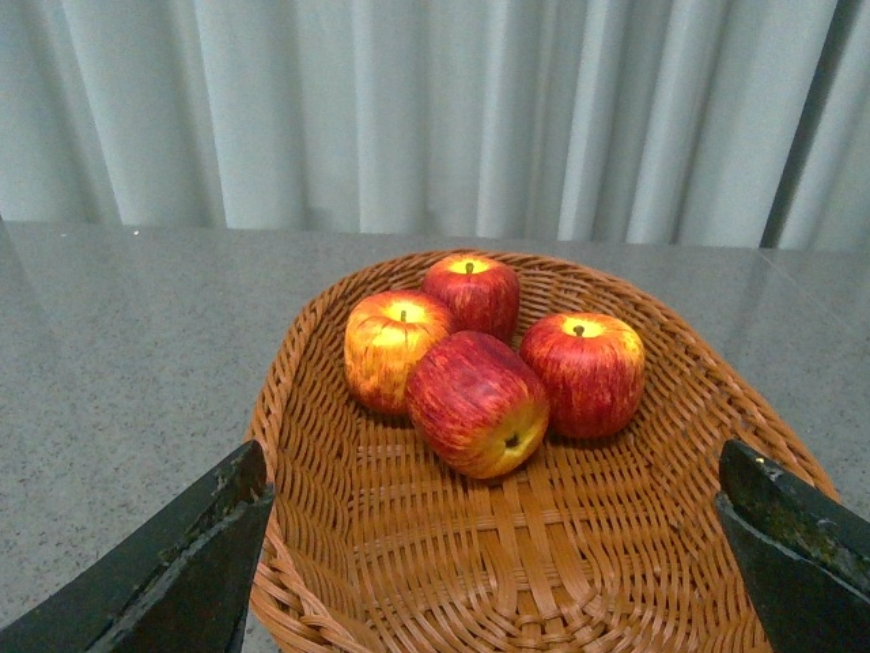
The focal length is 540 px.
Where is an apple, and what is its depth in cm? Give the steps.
Pixel: (479, 404)
Endpoints: (427, 353), (529, 456)
Span in pixels = sqrt((529 - 427)**2 + (456 - 353)**2) = 145 px
Actual span ~ 7.4 cm
Depth = focal length * actual span / span in pixels = 540 * 7.4 / 145 = 27.6 cm
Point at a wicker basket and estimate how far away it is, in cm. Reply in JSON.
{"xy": [596, 551], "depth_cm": 25.1}
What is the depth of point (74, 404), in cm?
35.8
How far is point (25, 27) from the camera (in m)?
0.590
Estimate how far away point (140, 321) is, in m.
0.457
